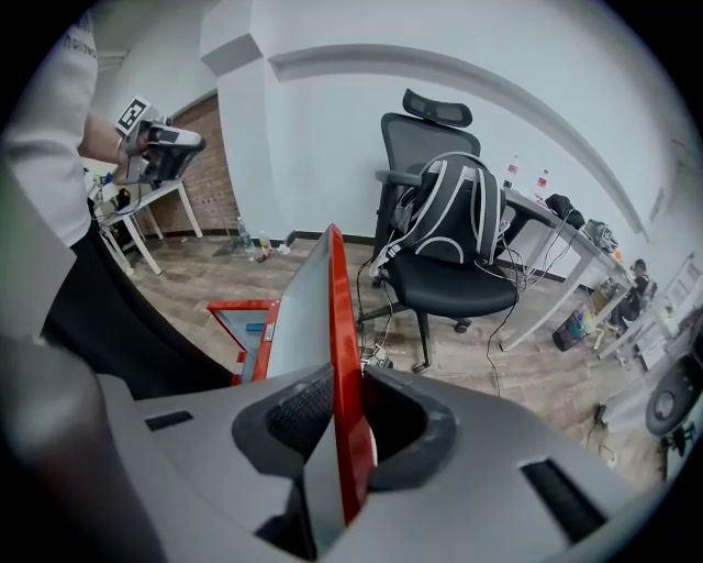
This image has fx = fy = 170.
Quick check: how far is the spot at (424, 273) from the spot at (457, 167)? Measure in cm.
34.3 centimetres
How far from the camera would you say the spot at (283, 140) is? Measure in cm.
95.4 centimetres
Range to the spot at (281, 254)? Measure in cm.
135.6 centimetres
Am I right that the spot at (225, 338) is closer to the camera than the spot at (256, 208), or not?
Yes
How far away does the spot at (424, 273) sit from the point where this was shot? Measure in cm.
51.8 centimetres
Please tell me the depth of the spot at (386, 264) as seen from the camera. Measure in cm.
59.6 centimetres
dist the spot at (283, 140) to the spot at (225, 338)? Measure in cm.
140.3 centimetres
